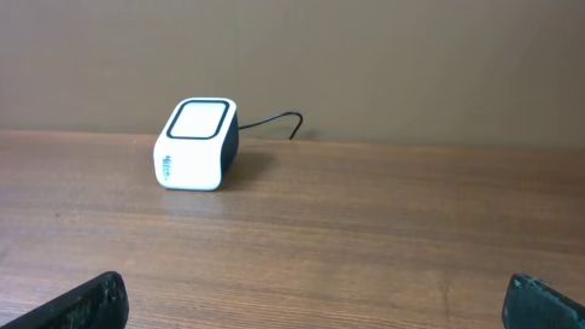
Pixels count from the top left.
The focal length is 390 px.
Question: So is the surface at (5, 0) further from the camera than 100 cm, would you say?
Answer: no

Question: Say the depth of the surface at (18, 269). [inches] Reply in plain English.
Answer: The estimated depth of the surface at (18, 269) from the camera is 15.8 in.

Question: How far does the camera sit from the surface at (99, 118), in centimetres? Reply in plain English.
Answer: The surface at (99, 118) lies at roughly 72.5 cm from the camera.

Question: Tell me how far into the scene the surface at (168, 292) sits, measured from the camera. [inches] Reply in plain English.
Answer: The surface at (168, 292) is at a depth of 14.3 in.

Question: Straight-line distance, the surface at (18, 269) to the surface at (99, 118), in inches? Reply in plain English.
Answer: The direct distance between the surface at (18, 269) and the surface at (99, 118) works out to 15.0 in.

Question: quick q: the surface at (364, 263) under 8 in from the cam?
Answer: no

